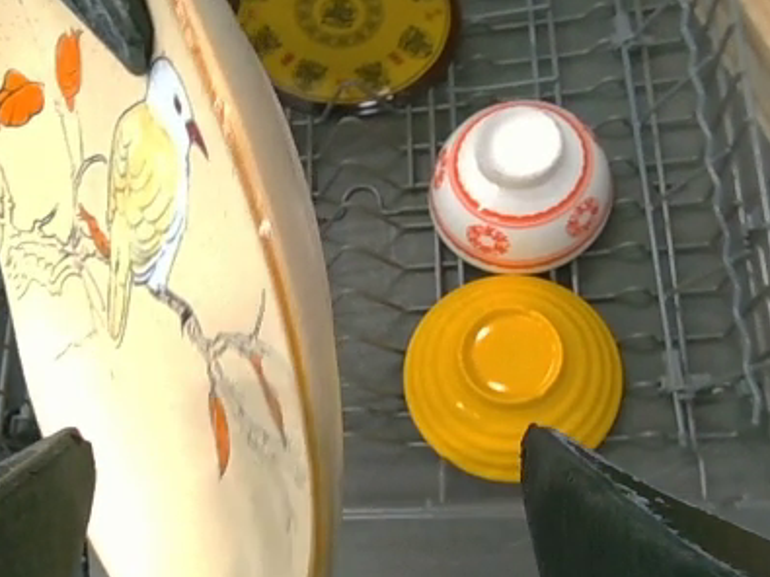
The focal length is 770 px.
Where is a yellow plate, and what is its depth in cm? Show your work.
Position in the image: (513, 353)
Edges: (412, 418), (608, 332)
Size in pixels = sqrt((608 - 412)^2 + (418 - 332)^2) = 214 px
True size ≈ 12.2 cm
Depth = focal length * true size / size in pixels = 770 * 12.2 / 214 = 43.9 cm
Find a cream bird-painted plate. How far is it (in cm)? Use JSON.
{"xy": [151, 207], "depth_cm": 16.8}
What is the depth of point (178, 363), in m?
0.178
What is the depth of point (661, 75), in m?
0.499
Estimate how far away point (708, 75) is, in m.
0.492
